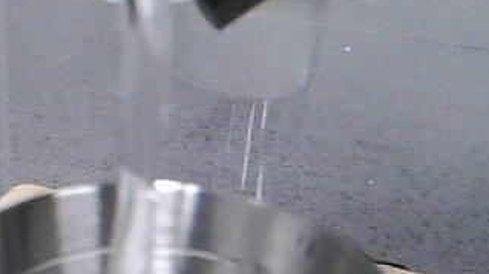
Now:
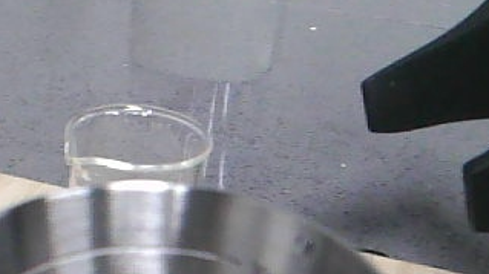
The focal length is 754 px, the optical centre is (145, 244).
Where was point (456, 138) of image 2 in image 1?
[483, 156]
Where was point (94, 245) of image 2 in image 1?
moved
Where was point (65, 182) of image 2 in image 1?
hidden
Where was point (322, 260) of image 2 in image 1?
moved
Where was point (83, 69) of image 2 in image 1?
[124, 89]
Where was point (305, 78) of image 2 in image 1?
[337, 98]
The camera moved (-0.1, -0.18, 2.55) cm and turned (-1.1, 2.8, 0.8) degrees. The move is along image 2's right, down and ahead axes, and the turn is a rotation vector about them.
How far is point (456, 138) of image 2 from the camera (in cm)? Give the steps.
Match in image 1: (483, 156)
Lens distortion: small
Corrected for the turn = (483, 156) rotated by (1.1, -2.8, -0.8) degrees = (439, 139)
Parallax in x = 439 - 456 = -17 px
Pixels from centre = 439 - 145 = 294 px
Depth = (focal length * move right - pixels from centre * move ahead) / parallax = (754 * (-0.1) - 294 * 2.55) / (-17) = (-75.4 - 749.7) / (-17) = -825.1 / (-17) = 48.5 cm
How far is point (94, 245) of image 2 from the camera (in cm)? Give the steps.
Match in image 1: it moved, so can't triangulate
Depth by eye ~ 9.5 cm
